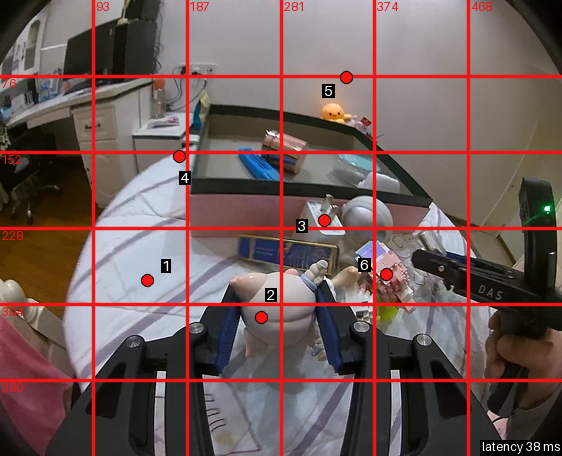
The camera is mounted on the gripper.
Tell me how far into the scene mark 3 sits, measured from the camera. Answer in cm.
16.2 centimeters.
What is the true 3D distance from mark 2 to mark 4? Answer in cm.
26.1 centimeters.
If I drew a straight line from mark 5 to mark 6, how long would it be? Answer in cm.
140.7 centimeters.
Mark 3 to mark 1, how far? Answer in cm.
14.1 centimeters.
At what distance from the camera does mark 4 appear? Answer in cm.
27.0 centimeters.
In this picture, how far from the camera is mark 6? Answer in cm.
12.6 centimeters.
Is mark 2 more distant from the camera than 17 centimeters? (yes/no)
No.
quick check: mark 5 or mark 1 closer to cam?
Mark 1.
